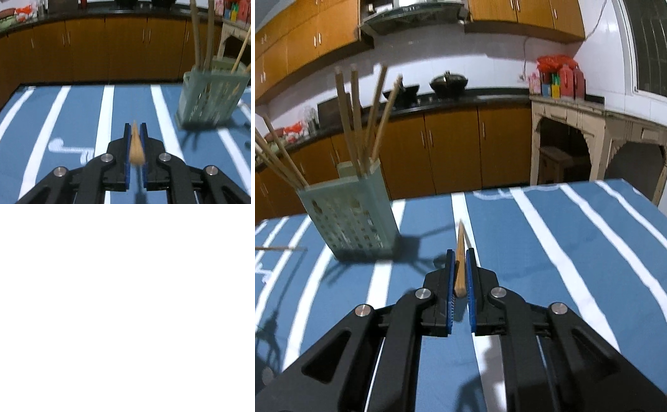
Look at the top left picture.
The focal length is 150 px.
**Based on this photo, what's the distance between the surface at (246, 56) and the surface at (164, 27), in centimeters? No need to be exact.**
Around 104 cm, point to point.

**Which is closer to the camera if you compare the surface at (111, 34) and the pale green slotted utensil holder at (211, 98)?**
Going with the pale green slotted utensil holder at (211, 98).

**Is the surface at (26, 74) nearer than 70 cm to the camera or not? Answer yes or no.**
no

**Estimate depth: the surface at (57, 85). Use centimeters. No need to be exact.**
Close to 166 cm.

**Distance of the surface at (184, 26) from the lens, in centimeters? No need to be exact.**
I'd say 124 cm.

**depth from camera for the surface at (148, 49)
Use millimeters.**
About 1407 mm.

